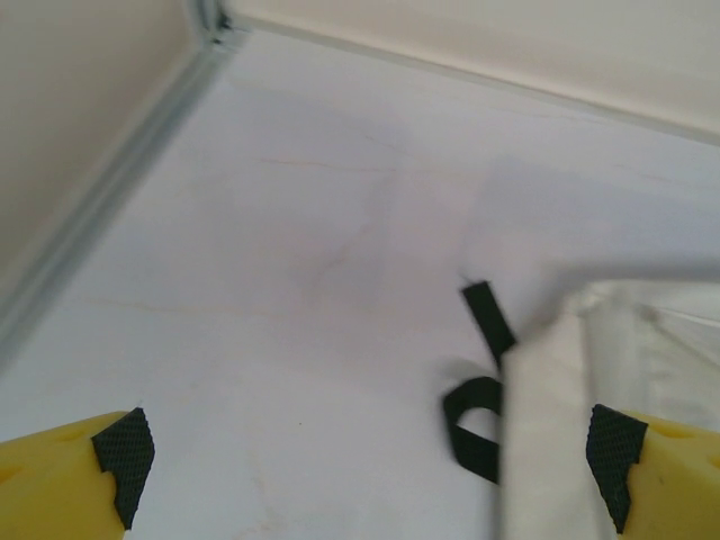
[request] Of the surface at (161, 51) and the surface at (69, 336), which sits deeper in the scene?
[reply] surface at (161, 51)
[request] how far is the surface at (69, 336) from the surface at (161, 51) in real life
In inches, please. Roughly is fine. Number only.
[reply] 13
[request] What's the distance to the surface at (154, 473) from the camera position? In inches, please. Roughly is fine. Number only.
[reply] 11
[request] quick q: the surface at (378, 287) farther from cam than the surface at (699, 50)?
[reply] no
